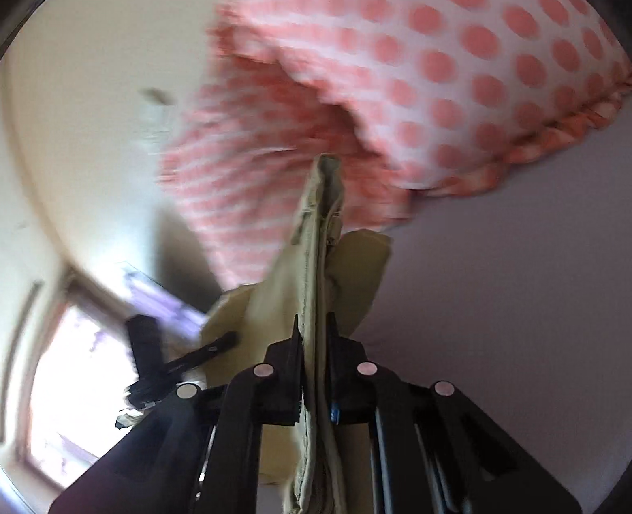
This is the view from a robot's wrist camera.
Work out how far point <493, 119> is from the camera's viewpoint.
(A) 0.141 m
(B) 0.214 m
(A)
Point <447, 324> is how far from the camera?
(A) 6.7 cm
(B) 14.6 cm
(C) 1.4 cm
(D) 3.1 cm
(B)
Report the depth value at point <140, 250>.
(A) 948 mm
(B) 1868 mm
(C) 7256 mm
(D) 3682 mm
(A)
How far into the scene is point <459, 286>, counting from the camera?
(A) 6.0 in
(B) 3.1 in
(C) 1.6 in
(A)
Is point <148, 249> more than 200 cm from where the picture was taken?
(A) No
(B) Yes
(A)
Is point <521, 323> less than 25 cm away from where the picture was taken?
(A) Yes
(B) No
(A)
